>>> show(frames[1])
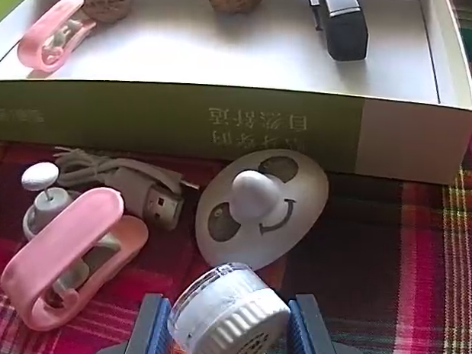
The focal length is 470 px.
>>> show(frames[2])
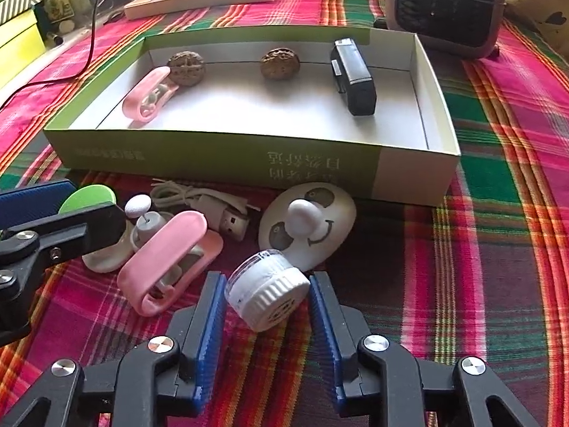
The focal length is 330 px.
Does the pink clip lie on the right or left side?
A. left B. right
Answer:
A. left
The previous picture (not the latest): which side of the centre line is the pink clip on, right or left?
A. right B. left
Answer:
B. left
